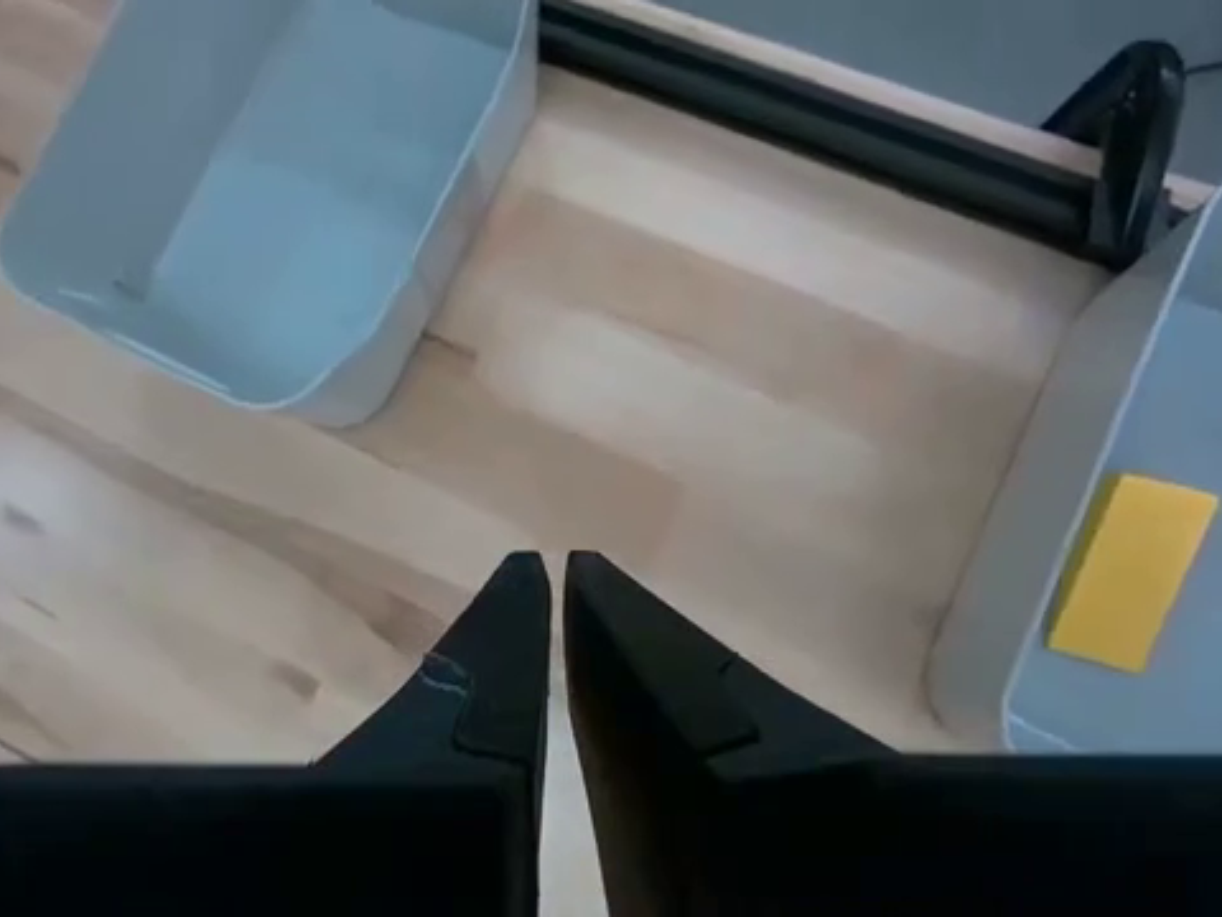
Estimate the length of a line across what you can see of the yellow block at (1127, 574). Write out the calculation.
Actual size ≈ 6.3 cm
Edges: (1094, 660), (1164, 483)
Size in the image = √((1164 - 1094)² + (660 - 483)²) = 190 px
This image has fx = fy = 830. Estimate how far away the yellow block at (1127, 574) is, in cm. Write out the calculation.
Distance = focal length · actual size / size in the image = 830 · 6.3 / 190 = 27.5 cm
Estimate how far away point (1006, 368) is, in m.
0.30
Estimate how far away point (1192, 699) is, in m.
0.28
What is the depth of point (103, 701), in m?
0.34
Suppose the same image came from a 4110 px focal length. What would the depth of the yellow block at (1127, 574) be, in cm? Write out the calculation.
Distance = focal length · actual size / size in the image = 4110 · 6.3 / 190 = 136.3 cm
